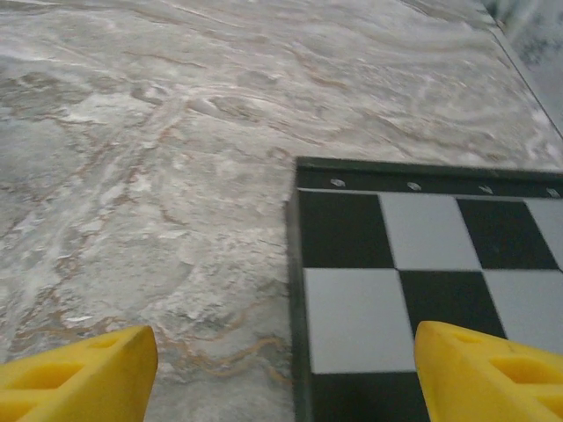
How far would my fingertips travel in a straight line to get to the checkered board at [422, 281], in mm?
Answer: about 77 mm
